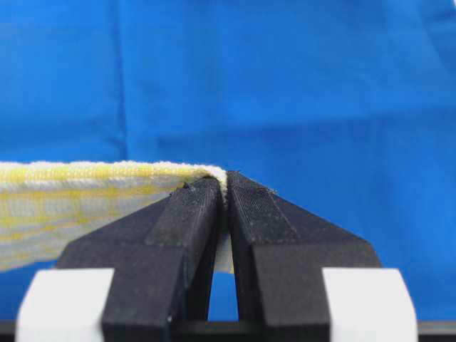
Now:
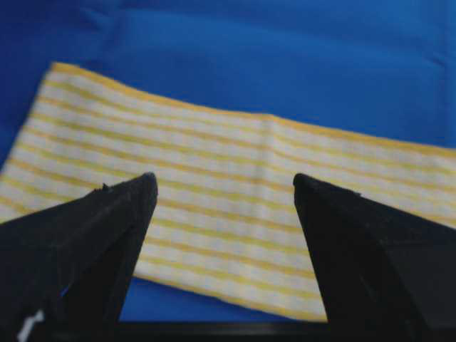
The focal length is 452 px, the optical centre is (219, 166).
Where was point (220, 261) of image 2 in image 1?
out of view
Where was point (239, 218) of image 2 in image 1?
out of view
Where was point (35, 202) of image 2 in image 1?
out of view
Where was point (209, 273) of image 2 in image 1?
out of view
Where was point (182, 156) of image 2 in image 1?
out of view
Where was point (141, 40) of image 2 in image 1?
out of view
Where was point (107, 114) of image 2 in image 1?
out of view
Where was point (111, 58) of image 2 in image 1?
out of view
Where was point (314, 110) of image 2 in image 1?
out of view
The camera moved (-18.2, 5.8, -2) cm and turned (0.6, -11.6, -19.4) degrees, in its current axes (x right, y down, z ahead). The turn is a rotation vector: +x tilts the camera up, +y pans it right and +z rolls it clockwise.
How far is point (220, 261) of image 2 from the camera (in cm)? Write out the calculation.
In image 1: out of view, so can't triangulate
Depth ≈ 28.8 cm
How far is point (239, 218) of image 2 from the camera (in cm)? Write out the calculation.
In image 1: out of view, so can't triangulate
Depth ≈ 29.9 cm
